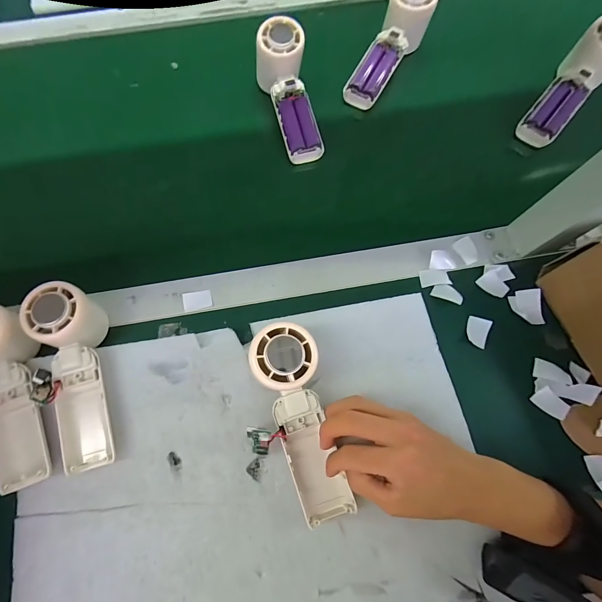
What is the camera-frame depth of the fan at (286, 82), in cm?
39.4
